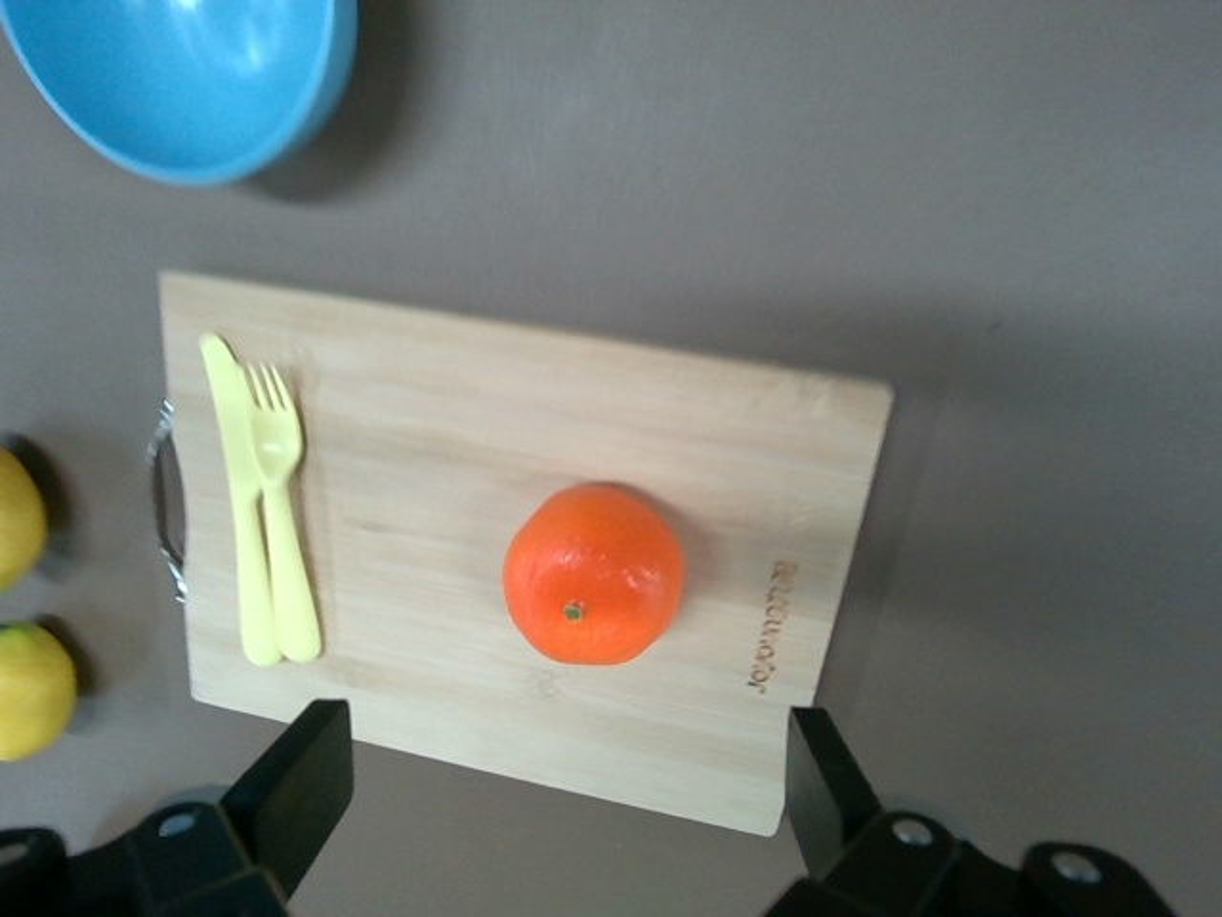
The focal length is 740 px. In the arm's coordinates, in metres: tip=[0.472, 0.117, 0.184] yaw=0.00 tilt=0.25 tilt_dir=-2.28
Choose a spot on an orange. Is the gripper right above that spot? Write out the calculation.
Orange: pixel (590, 574)
Spot straight below the gripper: (649, 523)
Gap right in the image ≈ -0.021 m
Gap up in the image ≈ -0.014 m
Image right, in the arm's axes = (cos(yaw), sin(yaw)) = (cos(0.00), sin(0.00)) = (1.000, 0.000)
Image up, in the arm's axes = (-sin(yaw), cos(yaw)) = (0.000, 1.000)
Move = gap right * image right + gap up * image up = -0.021 * (1.000, 0.000) + (-0.014) * (0.000, 1.000) = (-0.021, -0.014) m
Goal = tip + move = (0.472, 0.117) + (-0.021, -0.014) = (0.451, 0.103) m
Distance to move = sqrt((-0.021)^2 + (-0.014)^2) = 0.025 m
Lined up (within 0.02 m)? 0.025 >= 0.02, so no
